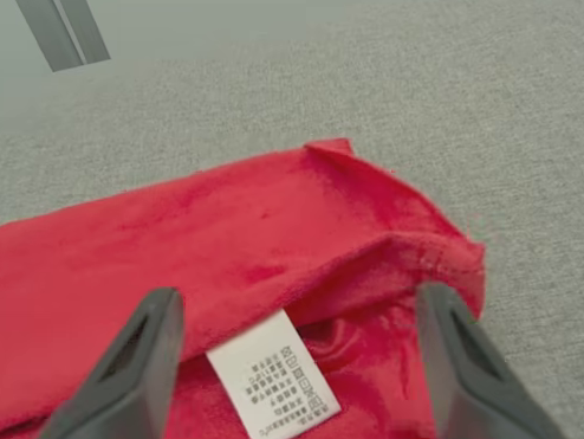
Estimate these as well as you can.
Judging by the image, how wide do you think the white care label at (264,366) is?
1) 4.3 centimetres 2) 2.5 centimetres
2)
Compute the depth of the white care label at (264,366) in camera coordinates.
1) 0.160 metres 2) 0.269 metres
1)
